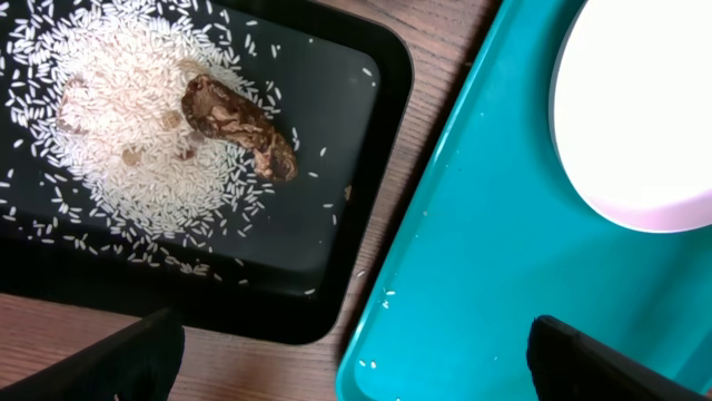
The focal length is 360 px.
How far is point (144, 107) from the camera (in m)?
0.202
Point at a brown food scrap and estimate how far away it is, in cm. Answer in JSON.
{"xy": [240, 123], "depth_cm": 19.0}
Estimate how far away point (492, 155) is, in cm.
23.5
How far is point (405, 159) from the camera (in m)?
0.233
